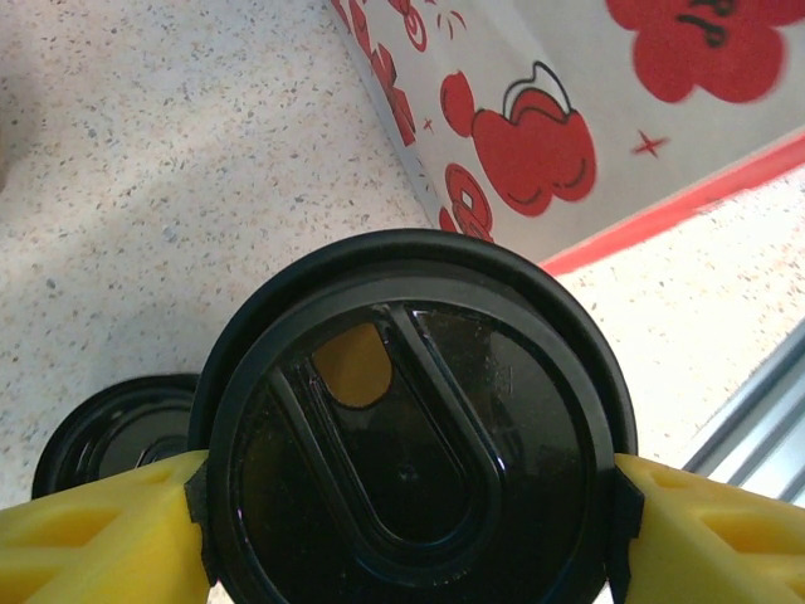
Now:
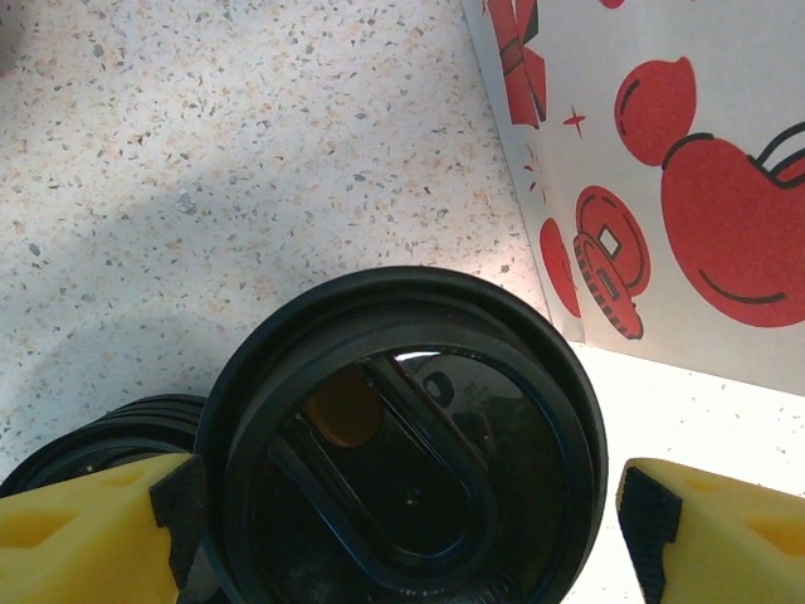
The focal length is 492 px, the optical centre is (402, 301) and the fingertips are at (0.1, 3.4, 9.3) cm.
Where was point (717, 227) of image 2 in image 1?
[504, 163]
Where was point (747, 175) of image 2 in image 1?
[503, 125]
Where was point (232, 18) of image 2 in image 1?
[190, 99]
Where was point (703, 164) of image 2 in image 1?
[486, 127]
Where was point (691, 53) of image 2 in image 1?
[460, 67]
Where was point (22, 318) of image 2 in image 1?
[43, 339]
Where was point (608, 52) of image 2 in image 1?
[429, 77]
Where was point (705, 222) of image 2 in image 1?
[498, 162]
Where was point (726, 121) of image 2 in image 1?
[485, 98]
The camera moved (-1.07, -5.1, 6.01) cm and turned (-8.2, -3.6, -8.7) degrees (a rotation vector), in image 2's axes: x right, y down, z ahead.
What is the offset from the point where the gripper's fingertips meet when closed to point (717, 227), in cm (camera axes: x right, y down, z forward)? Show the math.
In image 1: (504, 163)
Lens distortion: small
Without the rotation = (504, 163) rotated by (8.2, 3.6, 8.7) degrees = (570, 102)
Disparity in x = 570 - 717 = -147 px
Pixels from centre = 570 - 402 = 168 px
Depth = (focal length * move right - pixels from centre * move ahead) / disparity = (492 * (-1.07) - 168 * 6.01) / (-147) = (-526.44 - 1009.68) / (-147) = -1536.12 / (-147) = 10.4 cm
Right of the camera = (x - centre x) * depth / focal length = (717 - 402) * 10.4 / 492 = 6.7 cm
Down from the camera = (y - centre y) * depth / focal length = (227 - 301) * 10.4 / 492 = -1.6 cm
From the fingertips = (right, down, depth) - fingertips = (6.7, -1.6, 10.4) - (0.1, 3.4, 9.3) = (6.6, -5.0, 1.1) cm
Between the fingers? no
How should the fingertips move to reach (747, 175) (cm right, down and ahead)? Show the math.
In image 1: (503, 125)
Lens distortion: small
Without the rotation = (503, 125) rotated by (8.2, 3.6, 8.7) degrees = (576, 59)
Disparity in x = 576 - 747 = -171 px
Pixels from centre = 576 - 402 = 174 px
Depth = (focal length * move right - pixels from centre * move ahead) / disparity = (492 * (-1.07) - 174 * 6.01) / (-171) = (-526.44 - 1045.74) / (-171) = -1572.18 / (-171) = 9.2 cm
Right of the camera = (x - centre x) * depth / focal length = (747 - 402) * 9.2 / 492 = 6.5 cm
Down from the camera = (y - centre y) * depth / focal length = (175 - 301) * 9.2 / 492 = -2.4 cm
From the fingertips = (right, down, depth) - fingertips = (6.5, -2.4, 9.2) - (0.1, 3.4, 9.3) = (6.4, -5.8, -0.1) cm
Between the fingers? no
